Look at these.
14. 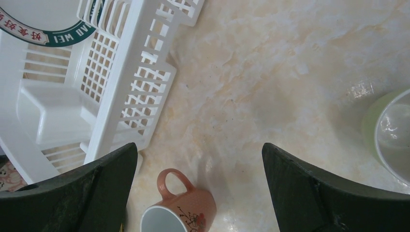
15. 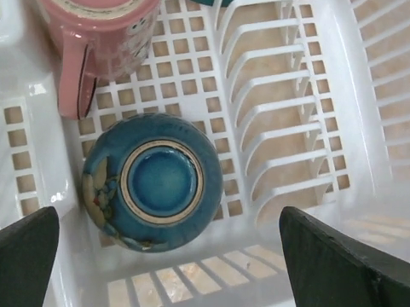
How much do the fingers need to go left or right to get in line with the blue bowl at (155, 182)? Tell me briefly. Best guess: 0.5 inches to the left.
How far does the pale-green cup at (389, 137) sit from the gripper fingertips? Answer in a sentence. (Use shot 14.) I estimate 8.7 inches.
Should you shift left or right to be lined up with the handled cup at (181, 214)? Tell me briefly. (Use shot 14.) Left!
